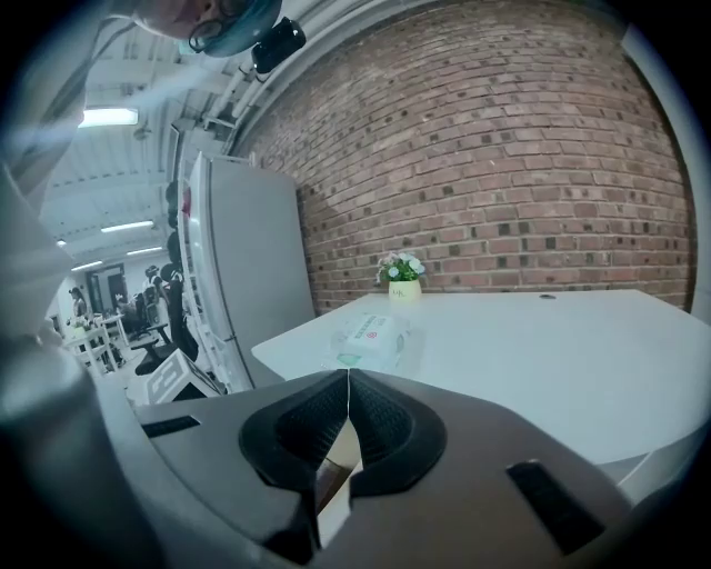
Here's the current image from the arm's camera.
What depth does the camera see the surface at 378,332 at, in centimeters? 28.7 cm.
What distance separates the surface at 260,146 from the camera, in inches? 44.5 in.
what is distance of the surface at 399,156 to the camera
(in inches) 24.0 in.
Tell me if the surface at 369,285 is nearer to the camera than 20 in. No.
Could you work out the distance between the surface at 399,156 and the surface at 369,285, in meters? 0.612 m.
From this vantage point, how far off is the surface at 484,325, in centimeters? 32.7 cm.
